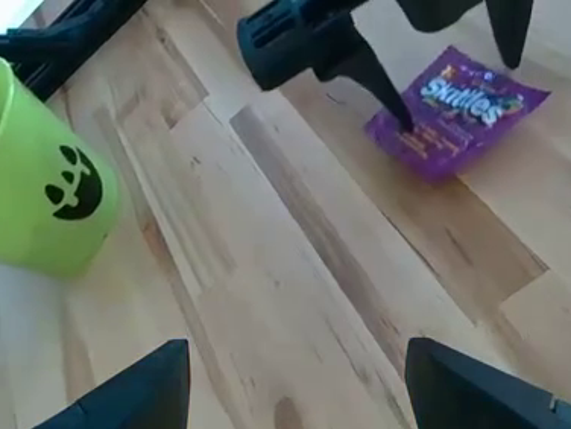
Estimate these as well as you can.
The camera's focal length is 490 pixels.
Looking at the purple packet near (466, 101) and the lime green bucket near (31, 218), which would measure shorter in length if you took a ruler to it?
The purple packet
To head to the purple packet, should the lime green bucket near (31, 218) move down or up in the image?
Up
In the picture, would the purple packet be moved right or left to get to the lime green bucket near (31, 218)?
Left
